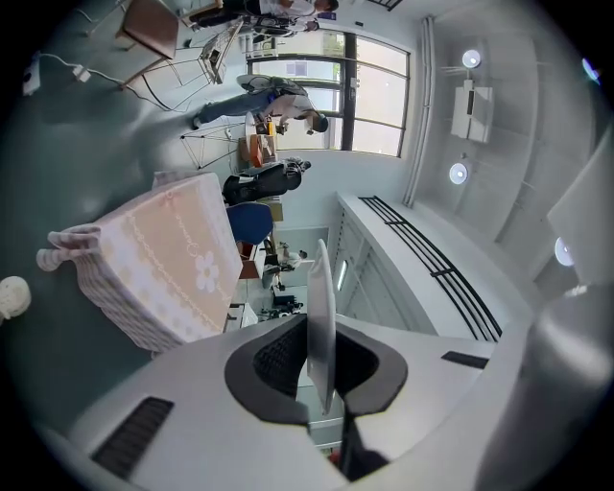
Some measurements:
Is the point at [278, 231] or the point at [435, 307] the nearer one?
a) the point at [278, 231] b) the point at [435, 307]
b
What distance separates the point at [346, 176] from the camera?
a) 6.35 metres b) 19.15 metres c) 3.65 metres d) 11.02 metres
c
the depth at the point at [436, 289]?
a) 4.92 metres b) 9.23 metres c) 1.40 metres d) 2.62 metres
c
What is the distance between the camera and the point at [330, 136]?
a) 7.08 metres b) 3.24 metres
b
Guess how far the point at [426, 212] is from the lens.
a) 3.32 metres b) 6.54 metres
a
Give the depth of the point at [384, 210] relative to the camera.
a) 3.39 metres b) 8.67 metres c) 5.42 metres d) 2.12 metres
a
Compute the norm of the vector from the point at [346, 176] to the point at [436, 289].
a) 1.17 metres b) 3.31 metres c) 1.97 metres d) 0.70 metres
b
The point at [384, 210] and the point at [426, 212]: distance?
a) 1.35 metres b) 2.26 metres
a
